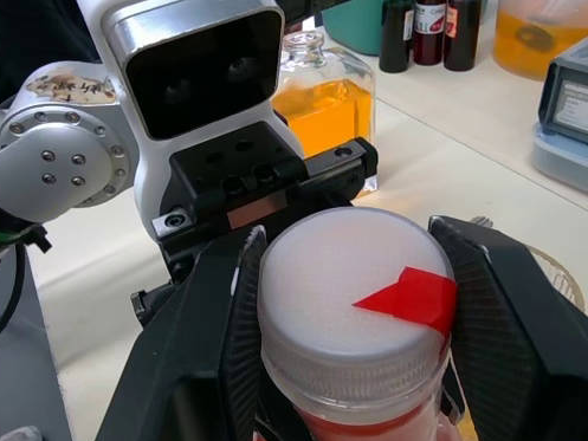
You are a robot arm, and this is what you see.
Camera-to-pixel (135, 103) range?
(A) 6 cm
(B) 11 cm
B
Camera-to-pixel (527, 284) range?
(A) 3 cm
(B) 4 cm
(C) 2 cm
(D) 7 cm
D
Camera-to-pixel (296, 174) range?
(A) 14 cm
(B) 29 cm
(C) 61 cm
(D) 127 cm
A
